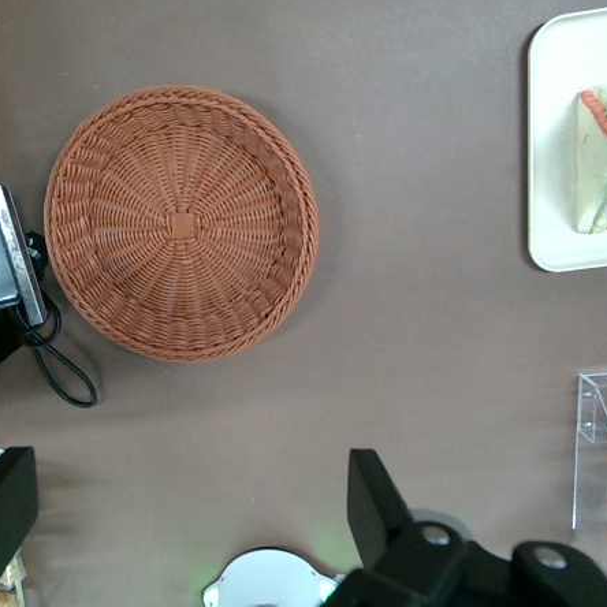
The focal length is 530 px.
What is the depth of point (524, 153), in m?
0.567
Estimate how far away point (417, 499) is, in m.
0.687
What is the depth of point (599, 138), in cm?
50.5
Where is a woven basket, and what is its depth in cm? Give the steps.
Position in the image: (182, 211)
Edge pixels: (181, 86), (181, 360)
Size in pixels = 360 − 86 = 274 px
True size ≈ 28.9 cm
Depth = focal length × true size / size in pixels = 530 × 28.9 / 274 = 55.9 cm
